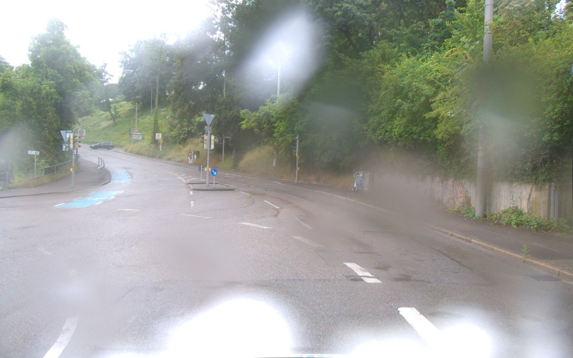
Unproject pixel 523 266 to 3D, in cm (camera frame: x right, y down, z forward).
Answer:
(404, 150, 837)

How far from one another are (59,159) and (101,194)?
14.9 metres

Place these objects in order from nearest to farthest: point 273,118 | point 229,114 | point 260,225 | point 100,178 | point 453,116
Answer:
point 260,225 → point 453,116 → point 100,178 → point 273,118 → point 229,114

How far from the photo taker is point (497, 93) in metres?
13.8

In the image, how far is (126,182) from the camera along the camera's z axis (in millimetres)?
33659

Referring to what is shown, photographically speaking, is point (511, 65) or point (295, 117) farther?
point (295, 117)

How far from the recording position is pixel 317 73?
31932 mm

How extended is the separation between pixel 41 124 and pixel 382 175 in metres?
23.1

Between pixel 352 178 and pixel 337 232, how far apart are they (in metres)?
18.0

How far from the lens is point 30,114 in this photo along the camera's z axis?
32.5 meters

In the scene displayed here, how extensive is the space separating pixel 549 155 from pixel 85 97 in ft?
111

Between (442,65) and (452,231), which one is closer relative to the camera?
(452,231)

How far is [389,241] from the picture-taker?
10.8m

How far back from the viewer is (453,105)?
16223 mm

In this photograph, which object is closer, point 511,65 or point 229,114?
point 511,65

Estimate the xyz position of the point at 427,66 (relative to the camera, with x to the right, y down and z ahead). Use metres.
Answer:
(5.24, -4.05, 18.57)

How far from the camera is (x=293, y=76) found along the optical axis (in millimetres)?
33161

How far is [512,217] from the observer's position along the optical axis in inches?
538

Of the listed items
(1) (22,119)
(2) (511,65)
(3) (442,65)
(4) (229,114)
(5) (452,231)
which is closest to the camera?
(5) (452,231)

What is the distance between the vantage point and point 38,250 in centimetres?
946

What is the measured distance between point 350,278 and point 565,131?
825 centimetres

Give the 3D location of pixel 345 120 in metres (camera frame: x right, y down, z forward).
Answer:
(2.87, -2.78, 25.57)

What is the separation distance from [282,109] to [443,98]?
16.6 meters
